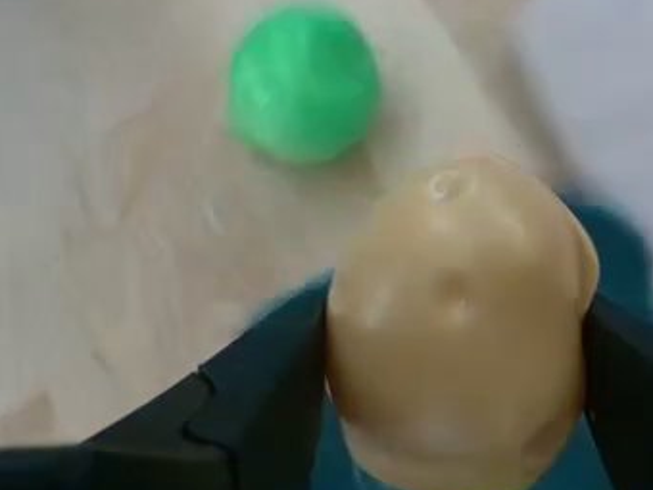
Edge to edge, the green ball at <306, 72> spans 0.047 metres.
